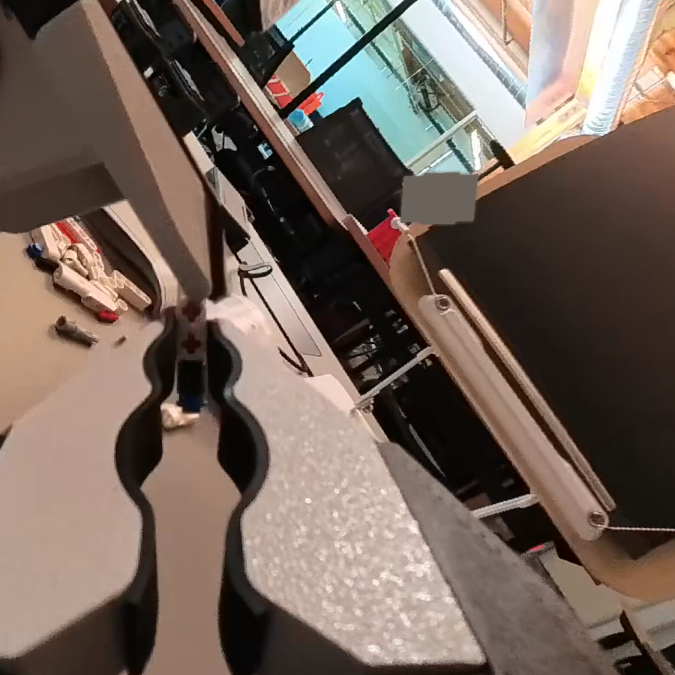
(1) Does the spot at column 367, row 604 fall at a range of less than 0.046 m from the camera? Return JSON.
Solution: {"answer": false}
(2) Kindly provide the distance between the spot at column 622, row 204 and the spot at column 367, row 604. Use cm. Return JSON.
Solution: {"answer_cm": 56.5}
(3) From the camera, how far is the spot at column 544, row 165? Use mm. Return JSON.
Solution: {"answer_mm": 569}
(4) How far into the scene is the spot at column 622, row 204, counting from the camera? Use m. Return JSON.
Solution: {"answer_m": 0.574}
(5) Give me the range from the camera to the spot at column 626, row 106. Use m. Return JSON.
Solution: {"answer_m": 5.668}
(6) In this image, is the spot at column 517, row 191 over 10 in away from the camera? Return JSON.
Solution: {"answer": true}
